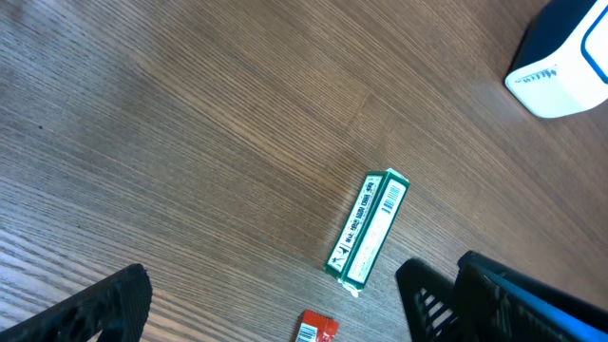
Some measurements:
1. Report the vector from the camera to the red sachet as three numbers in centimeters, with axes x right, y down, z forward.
(0.9, 13.1, 25.7)
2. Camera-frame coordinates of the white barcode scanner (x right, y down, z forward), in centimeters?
(25.4, -9.2, 30.7)
